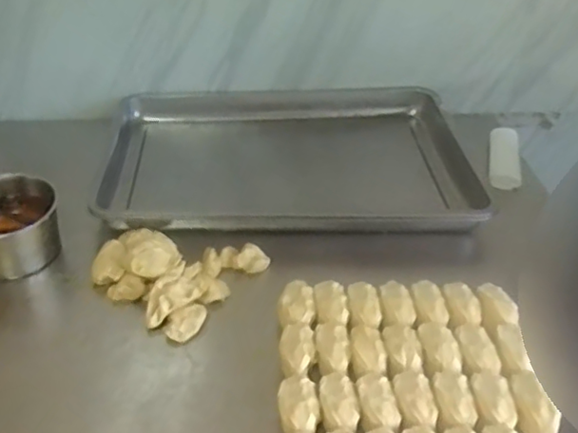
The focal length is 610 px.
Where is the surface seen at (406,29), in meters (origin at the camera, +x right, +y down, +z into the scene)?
(0.216, -0.355, 1.194)

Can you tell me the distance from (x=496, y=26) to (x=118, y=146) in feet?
2.45

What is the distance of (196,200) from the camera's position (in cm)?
126.5

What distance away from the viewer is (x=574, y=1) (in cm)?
118.7

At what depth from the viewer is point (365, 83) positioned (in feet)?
4.15

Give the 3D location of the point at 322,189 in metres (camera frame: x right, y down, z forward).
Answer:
(0.070, -0.062, 1.404)

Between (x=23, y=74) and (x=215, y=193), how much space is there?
1.636 ft

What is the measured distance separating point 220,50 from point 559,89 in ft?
2.22

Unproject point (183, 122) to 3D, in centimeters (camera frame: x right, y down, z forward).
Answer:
(-22.7, -20.1, 128.2)

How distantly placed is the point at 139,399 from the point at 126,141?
1.998ft

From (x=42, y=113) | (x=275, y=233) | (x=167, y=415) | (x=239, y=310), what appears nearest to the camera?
(x=167, y=415)

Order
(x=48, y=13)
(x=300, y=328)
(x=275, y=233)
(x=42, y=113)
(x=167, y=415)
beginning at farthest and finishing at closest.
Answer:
1. (x=42, y=113)
2. (x=48, y=13)
3. (x=275, y=233)
4. (x=300, y=328)
5. (x=167, y=415)

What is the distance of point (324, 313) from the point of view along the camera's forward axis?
2.616 feet

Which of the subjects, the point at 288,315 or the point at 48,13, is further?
the point at 48,13

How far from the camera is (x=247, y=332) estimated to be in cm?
83.8

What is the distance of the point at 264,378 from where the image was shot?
0.77m

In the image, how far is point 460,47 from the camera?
48.64 inches

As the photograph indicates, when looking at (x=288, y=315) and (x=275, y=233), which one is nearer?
(x=288, y=315)

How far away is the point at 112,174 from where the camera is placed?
3.512 ft

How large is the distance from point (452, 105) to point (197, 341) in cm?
78.6

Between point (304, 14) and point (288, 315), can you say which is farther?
point (304, 14)

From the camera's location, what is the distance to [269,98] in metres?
1.27

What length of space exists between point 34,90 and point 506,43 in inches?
38.34
